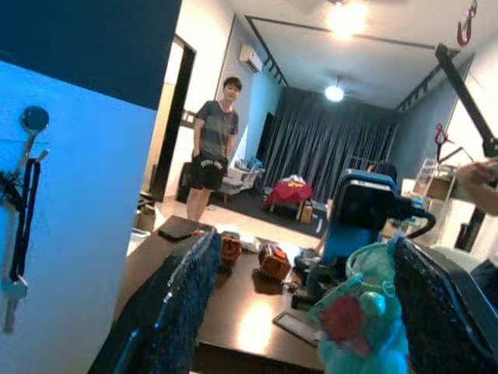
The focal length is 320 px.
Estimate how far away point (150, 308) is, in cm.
7.0
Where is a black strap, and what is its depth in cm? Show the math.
Location: (29, 186)
Opposite edges: (15, 280), (34, 159)
Span in the image = √((34 - 15)² + (280 - 159)²) = 122 px
Real span ≈ 9.8 cm
Distance = focal length · real span / span in the image = 320 · 9.8 / 122 = 25.7 cm
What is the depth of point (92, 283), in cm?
35.9
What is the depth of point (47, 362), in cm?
31.4
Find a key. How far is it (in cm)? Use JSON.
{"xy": [14, 290], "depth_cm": 25.3}
